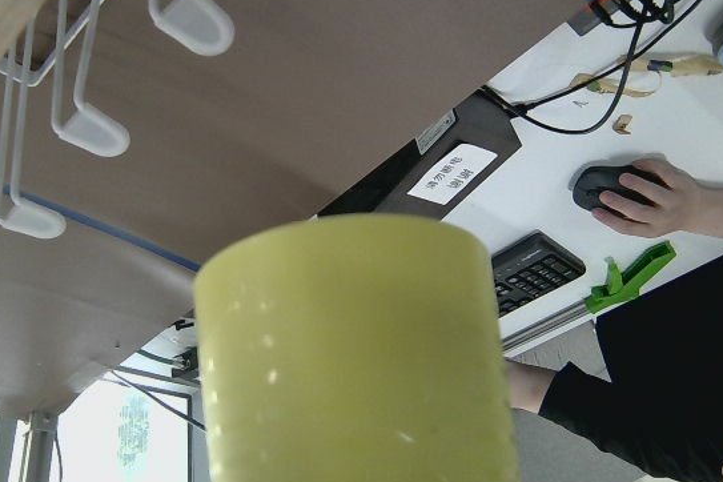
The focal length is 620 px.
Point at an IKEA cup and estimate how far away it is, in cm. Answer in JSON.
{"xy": [353, 389], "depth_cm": 9.9}
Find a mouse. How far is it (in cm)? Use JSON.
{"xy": [633, 189], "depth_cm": 70.8}
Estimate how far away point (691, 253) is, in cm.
91.3
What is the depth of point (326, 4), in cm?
39.1
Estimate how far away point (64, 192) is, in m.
0.49
